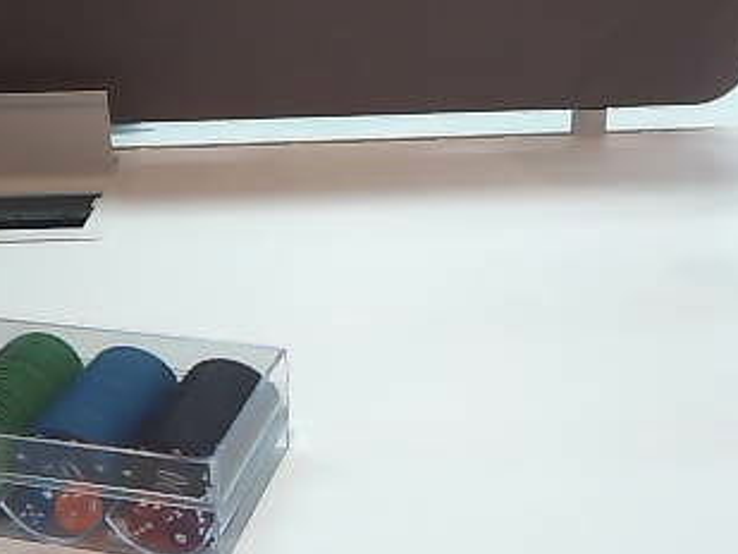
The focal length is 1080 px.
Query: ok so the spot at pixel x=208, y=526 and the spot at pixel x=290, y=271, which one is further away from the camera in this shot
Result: the spot at pixel x=290, y=271
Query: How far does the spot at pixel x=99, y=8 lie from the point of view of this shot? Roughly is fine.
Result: ~686 mm
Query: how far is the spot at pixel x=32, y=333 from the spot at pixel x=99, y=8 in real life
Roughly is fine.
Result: ~322 mm
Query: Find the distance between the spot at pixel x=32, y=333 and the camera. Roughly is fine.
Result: ~432 mm
